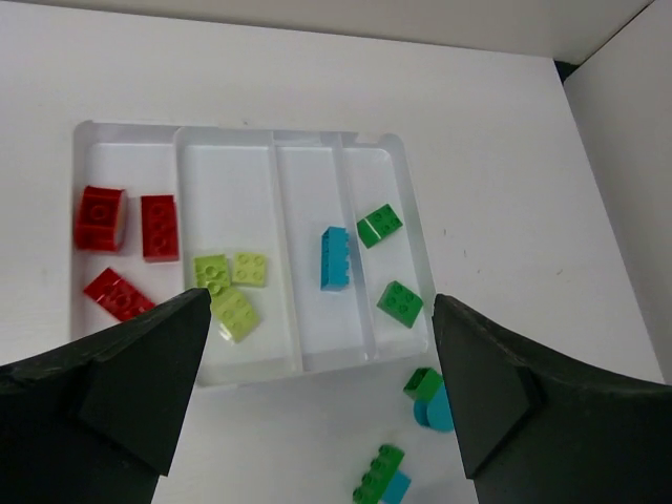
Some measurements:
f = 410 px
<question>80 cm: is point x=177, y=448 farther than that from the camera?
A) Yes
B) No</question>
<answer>B</answer>
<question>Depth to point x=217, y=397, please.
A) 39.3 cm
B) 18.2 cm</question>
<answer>A</answer>
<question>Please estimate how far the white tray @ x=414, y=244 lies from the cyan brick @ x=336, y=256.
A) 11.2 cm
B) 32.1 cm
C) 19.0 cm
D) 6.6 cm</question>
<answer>A</answer>
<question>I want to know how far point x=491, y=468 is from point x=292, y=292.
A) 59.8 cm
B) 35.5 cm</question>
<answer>B</answer>
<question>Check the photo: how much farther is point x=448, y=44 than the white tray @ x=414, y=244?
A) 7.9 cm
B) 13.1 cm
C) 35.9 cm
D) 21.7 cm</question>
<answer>B</answer>
